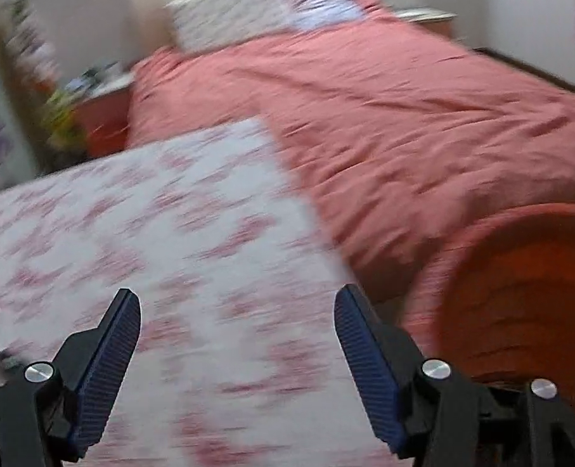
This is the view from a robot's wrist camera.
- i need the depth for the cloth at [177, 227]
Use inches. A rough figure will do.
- Looks like 13 inches.
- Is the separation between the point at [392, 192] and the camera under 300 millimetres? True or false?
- false
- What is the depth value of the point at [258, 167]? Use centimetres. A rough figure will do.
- It's roughly 39 centimetres from the lens.
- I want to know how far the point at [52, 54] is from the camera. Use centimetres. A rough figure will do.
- 187 centimetres.
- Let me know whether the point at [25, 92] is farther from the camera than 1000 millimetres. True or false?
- true
